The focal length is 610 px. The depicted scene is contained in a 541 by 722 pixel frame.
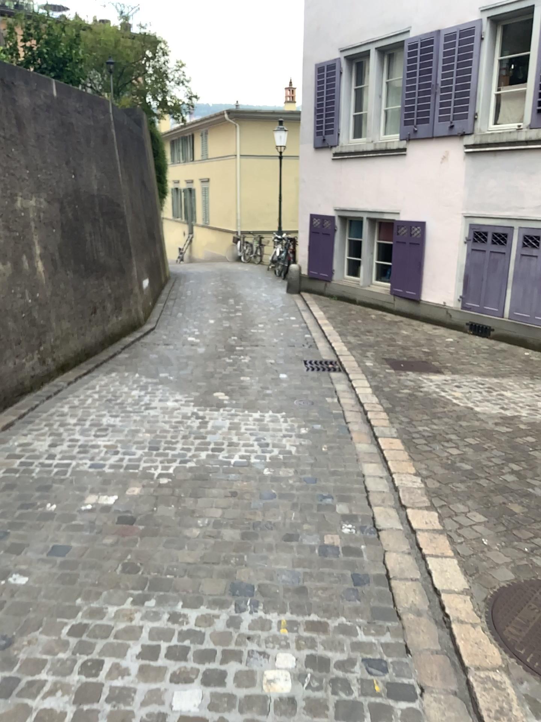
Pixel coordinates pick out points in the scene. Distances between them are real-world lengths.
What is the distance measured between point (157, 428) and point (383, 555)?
80.4 inches

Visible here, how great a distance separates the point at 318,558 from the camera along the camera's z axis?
2.75 metres

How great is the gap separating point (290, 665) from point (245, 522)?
3.32 ft

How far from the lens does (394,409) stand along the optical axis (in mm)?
4809

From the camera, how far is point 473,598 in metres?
2.44

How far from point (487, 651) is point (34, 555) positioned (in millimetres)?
1886

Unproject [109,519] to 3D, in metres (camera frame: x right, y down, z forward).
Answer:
(-0.79, 0.82, 3.00)

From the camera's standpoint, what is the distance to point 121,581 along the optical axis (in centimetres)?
251

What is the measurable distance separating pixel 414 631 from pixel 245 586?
0.69 metres

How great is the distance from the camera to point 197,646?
2152 mm

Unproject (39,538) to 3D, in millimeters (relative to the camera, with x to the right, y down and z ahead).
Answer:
(-1063, 858, 2801)

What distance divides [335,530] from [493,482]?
114 cm

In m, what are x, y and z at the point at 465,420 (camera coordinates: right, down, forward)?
(1.50, 0.51, 4.64)

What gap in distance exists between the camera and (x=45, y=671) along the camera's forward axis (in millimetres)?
2008

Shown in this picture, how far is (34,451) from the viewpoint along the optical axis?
12.5ft

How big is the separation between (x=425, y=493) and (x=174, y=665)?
178cm

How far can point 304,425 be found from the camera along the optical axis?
4469mm

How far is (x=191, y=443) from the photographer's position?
4066mm
